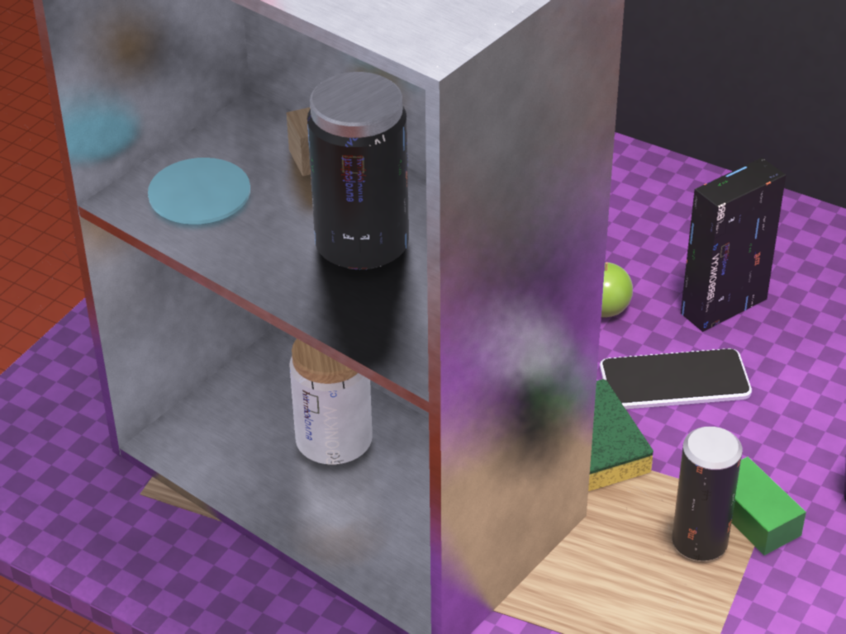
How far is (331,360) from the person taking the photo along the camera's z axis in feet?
5.745

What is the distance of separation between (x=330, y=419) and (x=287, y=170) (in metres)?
0.254

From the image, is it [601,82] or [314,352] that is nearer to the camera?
[601,82]

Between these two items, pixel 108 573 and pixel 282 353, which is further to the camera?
pixel 282 353

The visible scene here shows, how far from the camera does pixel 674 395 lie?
6.226ft

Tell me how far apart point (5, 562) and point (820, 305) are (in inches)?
35.35

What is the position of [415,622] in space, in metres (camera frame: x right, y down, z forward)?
(-0.007, 0.276, 1.678)

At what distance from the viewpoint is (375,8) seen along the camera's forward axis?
1.305 m

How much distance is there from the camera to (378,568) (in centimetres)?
172.5

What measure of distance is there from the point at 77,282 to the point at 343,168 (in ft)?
6.849

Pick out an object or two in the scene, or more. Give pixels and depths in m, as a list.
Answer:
- can (706,493): 1.676 m
- coaster (199,191): 1.644 m

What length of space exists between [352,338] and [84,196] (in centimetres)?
30.2

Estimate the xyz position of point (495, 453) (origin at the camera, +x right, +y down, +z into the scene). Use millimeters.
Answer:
(61, 115, 1560)

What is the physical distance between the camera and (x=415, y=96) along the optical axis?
5.296ft

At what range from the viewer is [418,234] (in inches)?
63.11

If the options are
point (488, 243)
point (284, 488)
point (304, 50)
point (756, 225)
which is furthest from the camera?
point (756, 225)

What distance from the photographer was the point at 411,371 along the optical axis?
1.476m

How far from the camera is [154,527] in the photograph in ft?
5.851
